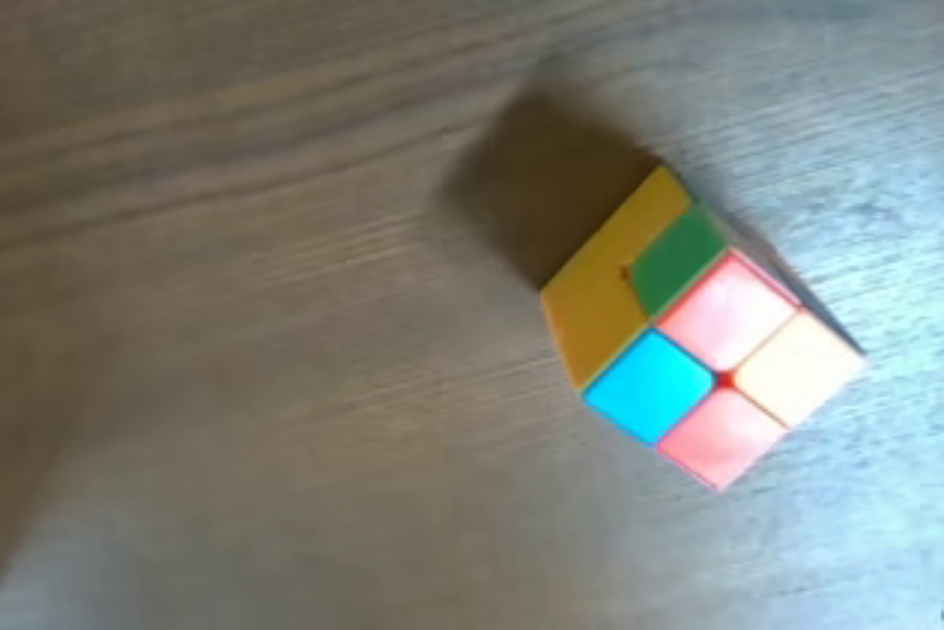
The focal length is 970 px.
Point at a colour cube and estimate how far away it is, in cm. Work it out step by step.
Pixel: (712, 356)
Endpoints: (588, 238), (784, 435)
Apparent span = √((784 - 588)² + (435 - 238)²) = 278 px
Physical span ≈ 6.8 cm
Distance = focal length · physical span / apparent span = 970 · 6.8 / 278 = 23.7 cm
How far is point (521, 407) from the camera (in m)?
0.28
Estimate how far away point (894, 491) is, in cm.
31.0
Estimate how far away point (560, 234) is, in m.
0.26
